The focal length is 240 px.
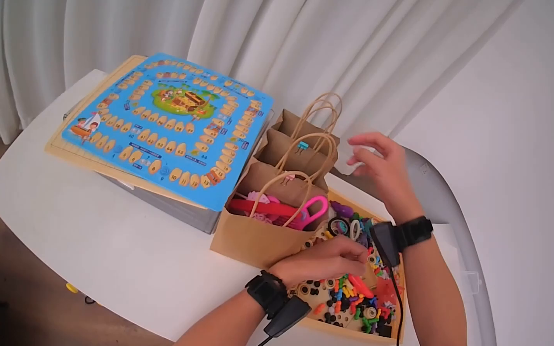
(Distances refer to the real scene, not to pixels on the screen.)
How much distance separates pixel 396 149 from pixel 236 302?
1.080 ft

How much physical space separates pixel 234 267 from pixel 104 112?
33.7cm

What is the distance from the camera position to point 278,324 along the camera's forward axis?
280 millimetres

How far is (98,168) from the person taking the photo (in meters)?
0.256

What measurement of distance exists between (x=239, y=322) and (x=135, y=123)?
31.5cm

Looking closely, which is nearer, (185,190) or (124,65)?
(185,190)

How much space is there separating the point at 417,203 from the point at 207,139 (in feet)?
1.059

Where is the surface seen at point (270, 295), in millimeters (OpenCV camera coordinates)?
(-10, 161, 287)

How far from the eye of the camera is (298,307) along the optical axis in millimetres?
291

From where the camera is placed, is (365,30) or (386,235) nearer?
(386,235)

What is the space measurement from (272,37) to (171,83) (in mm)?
423

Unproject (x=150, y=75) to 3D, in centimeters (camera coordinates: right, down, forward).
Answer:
(-23.5, -18.9, 37.7)

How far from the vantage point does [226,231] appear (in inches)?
11.43

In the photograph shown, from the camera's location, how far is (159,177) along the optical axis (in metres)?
0.274

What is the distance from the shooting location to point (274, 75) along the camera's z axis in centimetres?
76.1

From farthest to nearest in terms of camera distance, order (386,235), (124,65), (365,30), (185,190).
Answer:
1. (365,30)
2. (124,65)
3. (386,235)
4. (185,190)

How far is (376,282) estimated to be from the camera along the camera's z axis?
0.443m

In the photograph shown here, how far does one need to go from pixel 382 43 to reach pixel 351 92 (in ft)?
0.750

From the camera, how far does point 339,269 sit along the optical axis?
304 mm

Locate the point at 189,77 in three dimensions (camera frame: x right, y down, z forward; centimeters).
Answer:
(-16.7, -18.6, 41.1)

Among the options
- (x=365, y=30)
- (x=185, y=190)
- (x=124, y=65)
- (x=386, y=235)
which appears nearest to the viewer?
(x=185, y=190)

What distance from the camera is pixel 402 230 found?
1.001 ft
